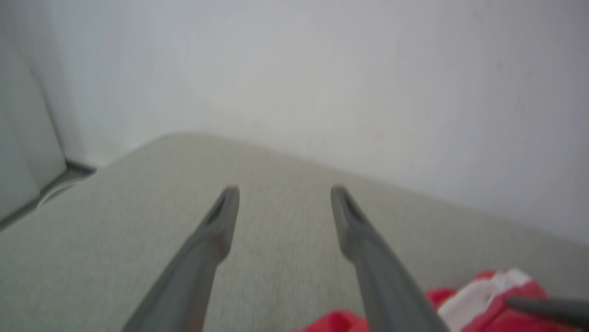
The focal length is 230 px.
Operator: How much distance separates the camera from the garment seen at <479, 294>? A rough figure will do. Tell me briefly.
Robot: It's 19 cm away.
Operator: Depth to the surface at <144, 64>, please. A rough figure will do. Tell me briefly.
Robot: It's 56 cm away.
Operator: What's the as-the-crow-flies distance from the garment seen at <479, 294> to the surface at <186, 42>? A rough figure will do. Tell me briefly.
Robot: Roughly 65 cm.
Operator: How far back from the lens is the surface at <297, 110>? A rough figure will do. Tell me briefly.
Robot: About 55 cm from the camera.
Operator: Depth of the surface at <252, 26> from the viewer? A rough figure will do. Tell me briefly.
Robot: About 48 cm from the camera.
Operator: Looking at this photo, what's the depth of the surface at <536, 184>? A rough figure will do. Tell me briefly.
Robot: The surface at <536, 184> sits about 53 cm away.
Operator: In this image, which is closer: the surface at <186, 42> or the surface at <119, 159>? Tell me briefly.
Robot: The surface at <119, 159> is nearer.
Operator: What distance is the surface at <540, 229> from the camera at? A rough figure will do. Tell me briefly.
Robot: Close to 58 cm.
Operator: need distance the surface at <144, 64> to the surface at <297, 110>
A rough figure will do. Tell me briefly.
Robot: 41 cm or so.
